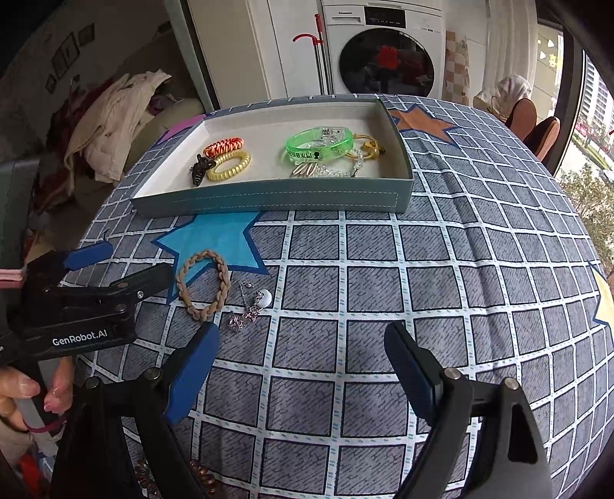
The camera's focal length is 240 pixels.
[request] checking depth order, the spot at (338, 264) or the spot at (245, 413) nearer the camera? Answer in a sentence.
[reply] The spot at (245, 413) is the nearer one.
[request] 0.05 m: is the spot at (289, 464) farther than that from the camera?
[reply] yep
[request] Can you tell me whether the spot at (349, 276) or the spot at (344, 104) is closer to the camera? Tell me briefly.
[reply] The spot at (349, 276), it seems.
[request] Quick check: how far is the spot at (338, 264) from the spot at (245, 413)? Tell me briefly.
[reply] Around 0.117 m.
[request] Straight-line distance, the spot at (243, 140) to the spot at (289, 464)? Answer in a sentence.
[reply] My estimate is 0.360 m.
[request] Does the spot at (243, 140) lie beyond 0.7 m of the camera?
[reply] nope
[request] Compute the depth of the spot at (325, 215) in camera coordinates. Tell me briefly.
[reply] 0.195 m.
